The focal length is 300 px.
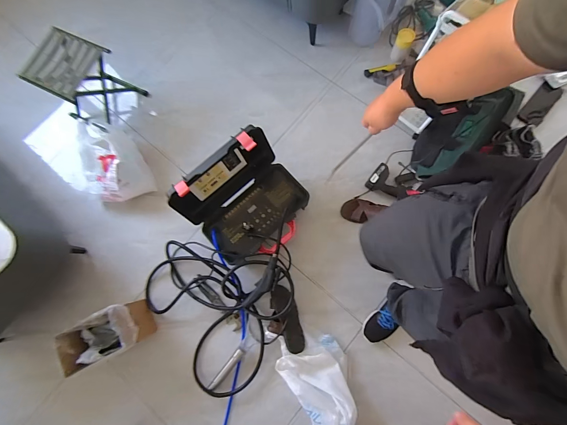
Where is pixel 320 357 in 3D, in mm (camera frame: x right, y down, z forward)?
(142, 550, 1127)

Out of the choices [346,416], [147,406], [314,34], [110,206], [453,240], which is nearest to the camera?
[453,240]

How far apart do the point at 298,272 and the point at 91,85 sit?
1.315 meters

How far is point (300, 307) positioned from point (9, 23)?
2083mm

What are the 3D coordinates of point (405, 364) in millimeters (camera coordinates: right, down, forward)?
(475, 592, 1153)

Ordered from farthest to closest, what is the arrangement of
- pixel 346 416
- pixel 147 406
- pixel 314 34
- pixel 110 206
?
pixel 314 34 → pixel 110 206 → pixel 147 406 → pixel 346 416

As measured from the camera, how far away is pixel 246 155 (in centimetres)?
116.7

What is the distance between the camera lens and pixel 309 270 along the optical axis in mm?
1225

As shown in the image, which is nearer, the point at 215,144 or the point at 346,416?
the point at 346,416

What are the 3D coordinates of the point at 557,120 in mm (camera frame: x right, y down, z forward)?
(1150, -387, 1244)

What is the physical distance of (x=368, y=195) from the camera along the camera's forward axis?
1.272 metres

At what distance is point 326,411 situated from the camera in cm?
106.3

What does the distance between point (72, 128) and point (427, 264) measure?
1663mm

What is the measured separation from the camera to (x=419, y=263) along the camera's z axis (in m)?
0.609

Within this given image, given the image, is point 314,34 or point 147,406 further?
point 314,34

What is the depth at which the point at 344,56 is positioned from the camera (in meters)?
1.450

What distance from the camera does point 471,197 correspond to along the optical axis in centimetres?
49.9

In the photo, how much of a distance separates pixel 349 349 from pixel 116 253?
1077 mm

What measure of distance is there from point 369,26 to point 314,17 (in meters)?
0.272

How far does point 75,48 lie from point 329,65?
1098mm

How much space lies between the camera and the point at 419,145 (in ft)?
4.204

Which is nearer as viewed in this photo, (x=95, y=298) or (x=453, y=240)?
(x=453, y=240)

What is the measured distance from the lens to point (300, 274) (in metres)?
1.221
